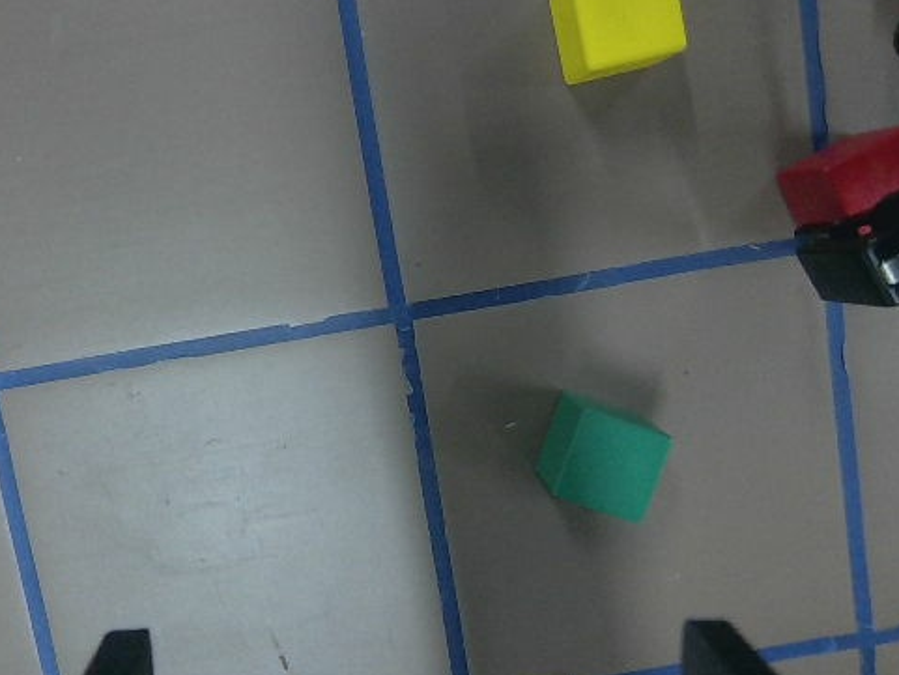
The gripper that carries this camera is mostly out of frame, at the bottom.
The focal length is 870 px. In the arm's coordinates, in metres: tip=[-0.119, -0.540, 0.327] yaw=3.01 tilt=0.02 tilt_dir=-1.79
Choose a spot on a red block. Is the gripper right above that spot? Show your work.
Red block: pixel (847, 178)
Spot straight below the gripper: (368, 382)
Gap right in the picture ≈ 0.236 m
Gap up in the picture ≈ 0.104 m
Picture right, in the arm's axes = (cos(yaw), sin(yaw)) = (cos(3.01), sin(3.01)) = (-0.991, 0.131)
Picture up, in the arm's axes = (-sin(yaw), cos(yaw)) = (-0.131, -0.991)
Move = gap right × picture right + gap up × picture up = 0.236 × (-0.991, 0.131) + 0.104 × (-0.131, -0.991) = (-0.247, -0.072) m
Target = tip + move = (-0.119, -0.540) + (-0.247, -0.072) = (-0.366, -0.612) m
Length of the move = √((-0.247)² + (-0.072)²) = 0.257 m
Lined up (within 0.02 m)? 0.257 ≥ 0.02, so no
